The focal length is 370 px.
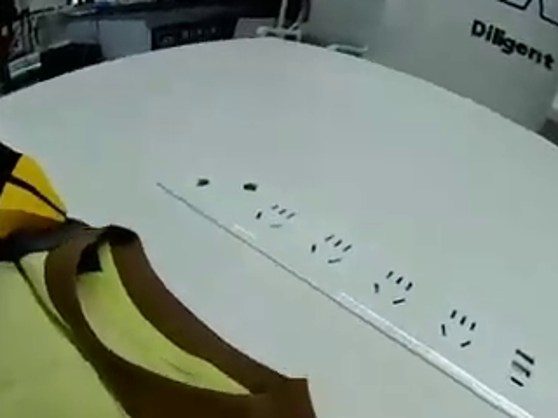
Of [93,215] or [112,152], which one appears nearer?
[93,215]

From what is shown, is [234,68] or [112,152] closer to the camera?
[112,152]

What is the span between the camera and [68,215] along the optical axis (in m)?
0.216

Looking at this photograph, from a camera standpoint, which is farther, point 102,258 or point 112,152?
point 112,152

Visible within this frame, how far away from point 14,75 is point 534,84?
13.701 feet

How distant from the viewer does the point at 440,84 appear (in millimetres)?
2101

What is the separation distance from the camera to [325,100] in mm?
447

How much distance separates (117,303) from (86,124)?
0.881 ft

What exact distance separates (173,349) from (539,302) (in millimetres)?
221

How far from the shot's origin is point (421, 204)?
266mm

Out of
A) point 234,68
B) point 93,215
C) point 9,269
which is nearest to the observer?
point 9,269

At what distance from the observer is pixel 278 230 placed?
219 mm

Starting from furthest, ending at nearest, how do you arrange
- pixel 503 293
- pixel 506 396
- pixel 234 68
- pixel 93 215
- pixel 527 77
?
1. pixel 527 77
2. pixel 234 68
3. pixel 93 215
4. pixel 503 293
5. pixel 506 396

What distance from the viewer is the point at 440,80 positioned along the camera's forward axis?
2.074 meters

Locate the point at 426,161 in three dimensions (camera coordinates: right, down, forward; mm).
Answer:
(141, -51, 337)

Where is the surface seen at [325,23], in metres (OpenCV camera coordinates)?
(0.248, -1.106, 1.961)

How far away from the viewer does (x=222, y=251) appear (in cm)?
19.9

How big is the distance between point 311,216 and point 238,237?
0.051m

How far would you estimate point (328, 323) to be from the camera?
16.5 cm

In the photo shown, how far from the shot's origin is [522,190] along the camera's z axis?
32.9 centimetres

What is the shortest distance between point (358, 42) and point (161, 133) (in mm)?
1850

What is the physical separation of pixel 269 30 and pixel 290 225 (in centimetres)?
211.3

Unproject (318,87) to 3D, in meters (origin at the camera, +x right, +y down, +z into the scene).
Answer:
(0.052, -0.171, 0.496)
